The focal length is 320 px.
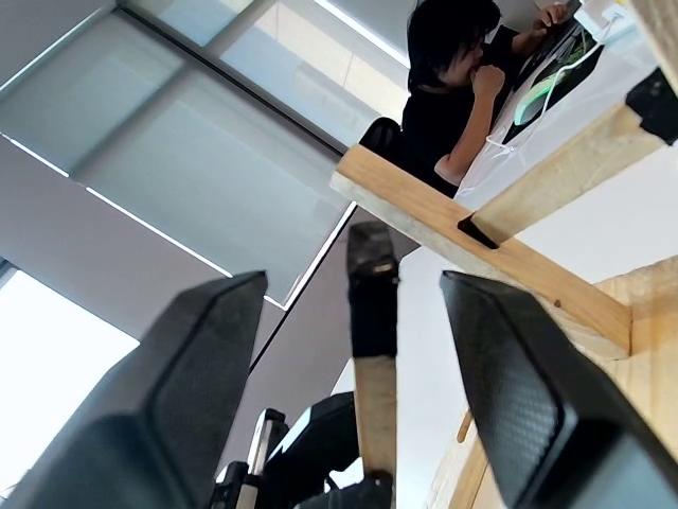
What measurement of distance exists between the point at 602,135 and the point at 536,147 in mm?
519

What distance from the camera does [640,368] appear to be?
18.1 centimetres

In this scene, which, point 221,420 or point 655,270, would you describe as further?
point 655,270

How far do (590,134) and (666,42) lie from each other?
1.69 inches

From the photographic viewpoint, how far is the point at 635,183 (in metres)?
0.302

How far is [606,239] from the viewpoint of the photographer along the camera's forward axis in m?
0.296

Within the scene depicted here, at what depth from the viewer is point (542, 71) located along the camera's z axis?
813mm

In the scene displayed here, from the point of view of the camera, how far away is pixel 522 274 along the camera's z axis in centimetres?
19.9

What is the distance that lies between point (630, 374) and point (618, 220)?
17.9 centimetres

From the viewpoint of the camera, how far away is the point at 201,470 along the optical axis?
64 mm

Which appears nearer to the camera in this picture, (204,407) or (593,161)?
(204,407)

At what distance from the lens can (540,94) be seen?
2.166ft

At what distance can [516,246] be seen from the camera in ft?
0.682

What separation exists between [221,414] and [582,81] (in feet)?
2.480

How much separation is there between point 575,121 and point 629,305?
0.420m

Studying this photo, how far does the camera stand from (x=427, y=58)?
1.010m

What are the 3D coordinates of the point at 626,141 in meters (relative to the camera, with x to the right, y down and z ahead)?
(0.117, -0.053, 0.132)

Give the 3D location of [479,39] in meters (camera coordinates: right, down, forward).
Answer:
(0.406, -0.690, 0.962)

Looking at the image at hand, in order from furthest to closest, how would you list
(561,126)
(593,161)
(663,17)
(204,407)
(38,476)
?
(561,126) → (593,161) → (663,17) → (204,407) → (38,476)

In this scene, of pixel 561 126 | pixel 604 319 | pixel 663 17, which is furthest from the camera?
pixel 561 126

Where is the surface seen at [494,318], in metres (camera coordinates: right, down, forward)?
(0.033, 0.011, 0.070)

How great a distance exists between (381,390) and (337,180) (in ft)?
0.513
